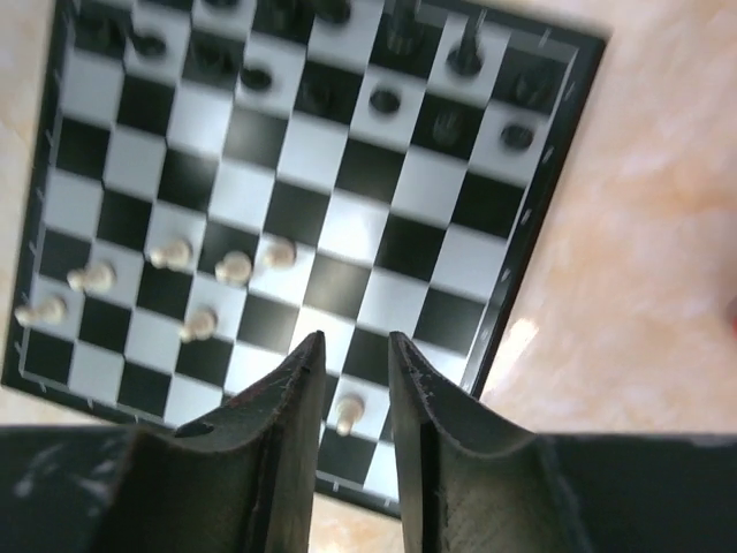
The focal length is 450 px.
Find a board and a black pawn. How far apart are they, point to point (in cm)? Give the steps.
Board: at (412, 221), depth ≈ 23.7 cm
Black pawn: at (385, 100), depth ≈ 22.6 cm
Difference across the image ≈ 6.1 cm
Depth difference = 23.7 − 22.6 = 1.1 cm
Distance = √(difference across the image² + depth difference²) = √(6.1² + 1.1²) = 6.2 cm
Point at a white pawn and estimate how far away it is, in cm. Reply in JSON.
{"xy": [50, 311], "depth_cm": 26.6}
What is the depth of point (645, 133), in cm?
23.3
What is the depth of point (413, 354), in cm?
11.9
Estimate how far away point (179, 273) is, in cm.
25.4
